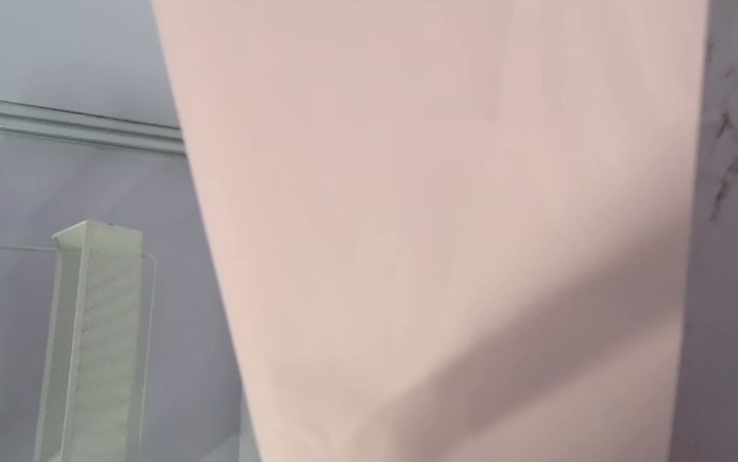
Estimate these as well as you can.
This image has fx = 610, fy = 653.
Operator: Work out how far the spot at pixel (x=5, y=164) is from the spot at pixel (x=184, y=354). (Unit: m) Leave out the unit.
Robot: 0.33
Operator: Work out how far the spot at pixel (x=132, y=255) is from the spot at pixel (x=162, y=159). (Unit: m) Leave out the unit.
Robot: 0.20
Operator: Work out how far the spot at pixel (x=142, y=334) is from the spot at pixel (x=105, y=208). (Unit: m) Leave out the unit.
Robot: 0.20
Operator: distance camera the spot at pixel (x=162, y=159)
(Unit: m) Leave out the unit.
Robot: 0.93
